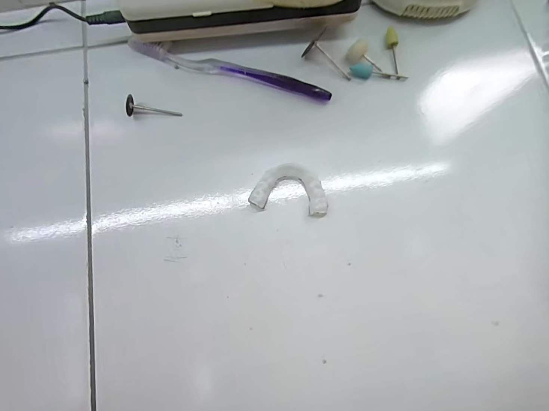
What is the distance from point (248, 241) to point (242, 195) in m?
0.038

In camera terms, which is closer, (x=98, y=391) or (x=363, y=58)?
(x=98, y=391)

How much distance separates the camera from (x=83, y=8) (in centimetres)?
29.0

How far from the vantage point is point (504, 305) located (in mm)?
221

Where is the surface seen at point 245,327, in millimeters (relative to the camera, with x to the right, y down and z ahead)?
(-21, 90, 219)

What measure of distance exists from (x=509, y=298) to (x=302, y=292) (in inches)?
6.13

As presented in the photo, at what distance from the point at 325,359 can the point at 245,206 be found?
129mm

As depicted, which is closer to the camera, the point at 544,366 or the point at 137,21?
the point at 544,366

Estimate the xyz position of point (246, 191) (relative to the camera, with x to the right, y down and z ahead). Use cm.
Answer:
(-2.3, -1.2, 24.5)

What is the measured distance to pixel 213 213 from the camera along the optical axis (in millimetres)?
241

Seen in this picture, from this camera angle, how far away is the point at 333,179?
0.802 ft

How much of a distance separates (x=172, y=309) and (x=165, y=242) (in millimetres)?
51

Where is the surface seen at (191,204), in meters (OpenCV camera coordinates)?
(-0.068, 0.000, 0.243)

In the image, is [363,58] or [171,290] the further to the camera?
[363,58]

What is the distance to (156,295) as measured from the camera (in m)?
0.227

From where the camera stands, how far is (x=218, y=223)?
23.8 cm

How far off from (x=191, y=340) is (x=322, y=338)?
9.6 centimetres

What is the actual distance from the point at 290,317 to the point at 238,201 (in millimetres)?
99

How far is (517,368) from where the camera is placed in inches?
8.17

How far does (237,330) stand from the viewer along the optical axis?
0.219m

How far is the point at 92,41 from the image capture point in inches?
11.28
